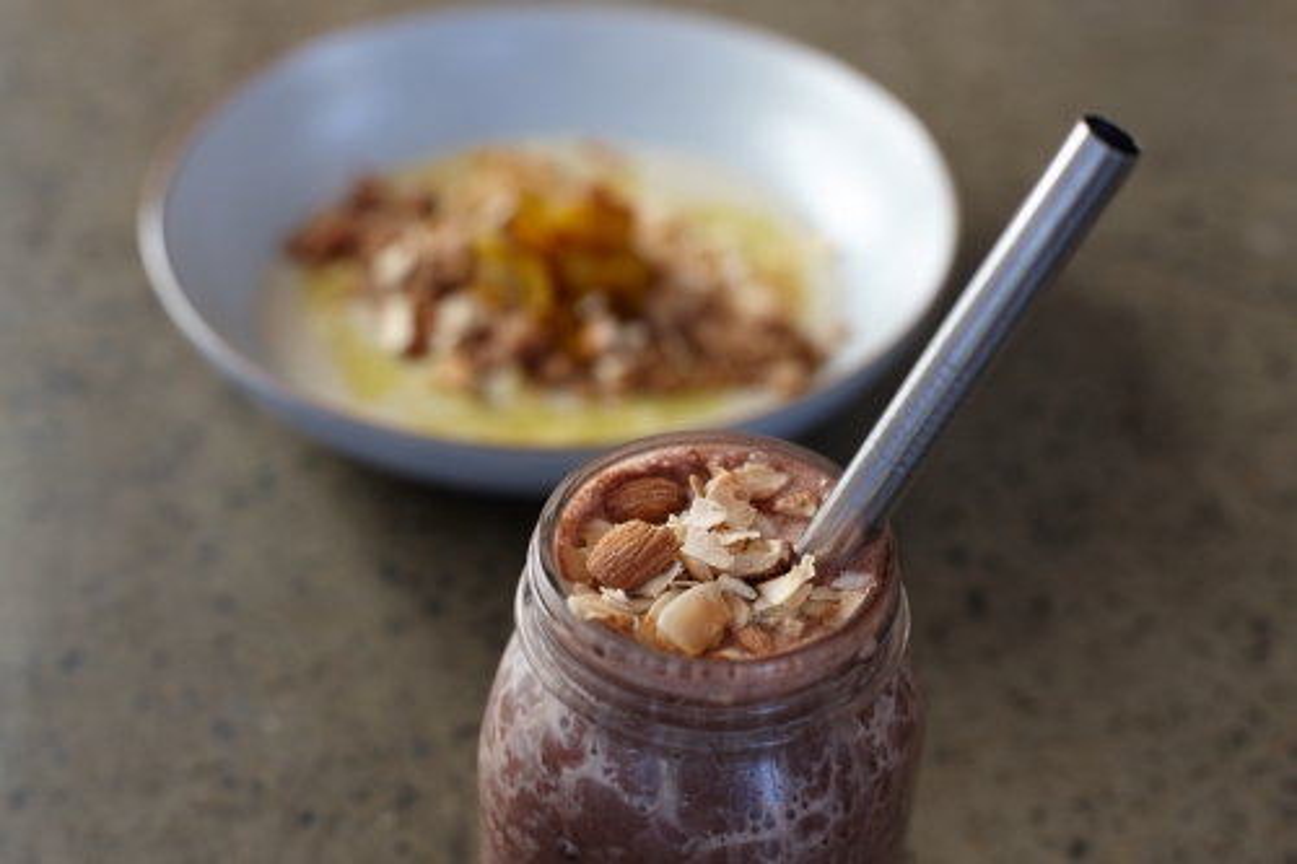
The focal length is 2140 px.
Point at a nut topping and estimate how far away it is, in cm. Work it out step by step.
Position in the image: (709, 564)
Endpoints: (559, 551), (878, 582)
Size in the image = sqrt((878 - 559)^2 + (582 - 551)^2) = 321 px
Real size: about 6.0 cm
Distance from the camera = focal length * real size / size in the image = 2140 * 6.0 / 321 = 40.0 cm
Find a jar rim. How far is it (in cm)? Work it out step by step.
Position in the image: (712, 675)
Endpoints: (530, 582), (898, 655)
Size in the image = sqrt((898 - 530)^2 + (655 - 582)^2) = 375 px
Real size: about 6.8 cm
Distance from the camera = focal length * real size / size in the image = 2140 * 6.8 / 375 = 38.8 cm
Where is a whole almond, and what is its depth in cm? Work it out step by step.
Position in the image: (631, 553)
Endpoints: (590, 572), (673, 538)
Size in the image = sqrt((673 - 590)^2 + (572 - 538)^2) = 90 px
Real size: about 1.7 cm
Distance from the camera = focal length * real size / size in the image = 2140 * 1.7 / 90 = 40.4 cm
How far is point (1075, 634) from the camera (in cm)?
57.8
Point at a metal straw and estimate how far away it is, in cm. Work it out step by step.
Position in the image: (976, 333)
Endpoints: (821, 556), (1116, 131)
Size in the image = sqrt((1116 - 821)^2 + (556 - 131)^2) = 517 px
Real size: about 9.3 cm
Distance from the camera = focal length * real size / size in the image = 2140 * 9.3 / 517 = 38.5 cm
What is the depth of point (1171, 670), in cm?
56.7
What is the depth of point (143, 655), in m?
0.568
